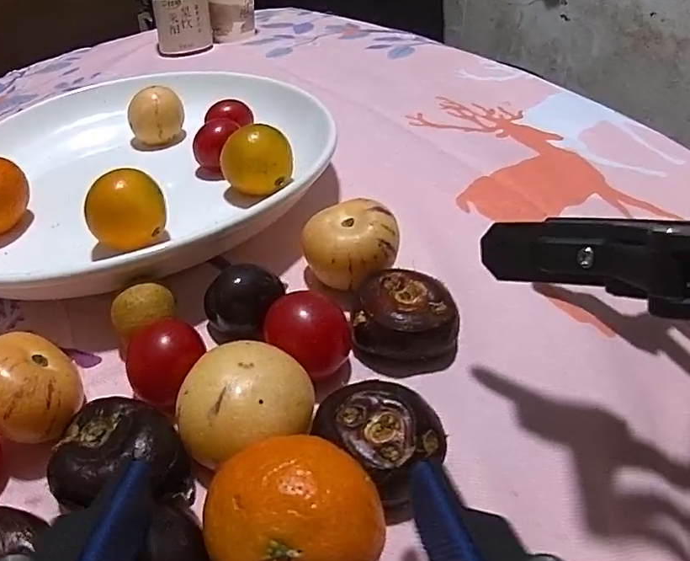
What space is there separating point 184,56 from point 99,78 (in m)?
0.107

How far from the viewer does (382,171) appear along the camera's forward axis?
31.2 centimetres

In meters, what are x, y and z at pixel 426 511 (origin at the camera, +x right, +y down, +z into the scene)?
(0.019, 0.049, 0.103)

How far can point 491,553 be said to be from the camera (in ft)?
0.257

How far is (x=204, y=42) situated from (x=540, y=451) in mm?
577

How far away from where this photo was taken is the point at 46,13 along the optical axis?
3.531ft

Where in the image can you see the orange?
(292, 521)

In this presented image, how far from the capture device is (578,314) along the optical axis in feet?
0.704

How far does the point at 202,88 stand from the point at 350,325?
0.258 m

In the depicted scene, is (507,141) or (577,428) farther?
(507,141)

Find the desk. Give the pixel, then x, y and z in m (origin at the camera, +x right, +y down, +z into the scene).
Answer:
(580,136), at (0.188, -0.116, 0.370)

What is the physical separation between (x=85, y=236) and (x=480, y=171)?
235 millimetres

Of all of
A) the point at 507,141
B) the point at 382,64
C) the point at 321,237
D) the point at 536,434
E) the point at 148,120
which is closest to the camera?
the point at 536,434

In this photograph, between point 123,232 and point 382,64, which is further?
point 382,64

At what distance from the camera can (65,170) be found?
304 mm

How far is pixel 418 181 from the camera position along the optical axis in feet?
0.994

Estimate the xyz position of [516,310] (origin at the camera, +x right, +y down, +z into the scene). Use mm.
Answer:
(74, 12, 215)

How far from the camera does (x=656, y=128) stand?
1279 millimetres

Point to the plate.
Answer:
[18, 264]

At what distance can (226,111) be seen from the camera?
308mm
